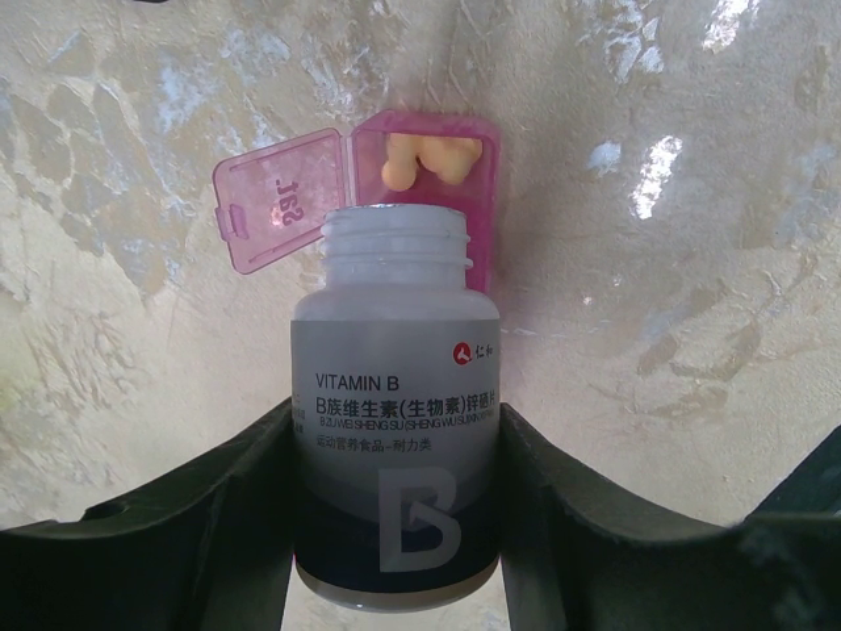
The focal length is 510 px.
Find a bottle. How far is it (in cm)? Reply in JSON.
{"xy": [396, 345], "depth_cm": 10.2}
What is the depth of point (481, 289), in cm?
17.2
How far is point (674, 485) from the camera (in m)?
0.21
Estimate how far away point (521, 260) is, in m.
0.17
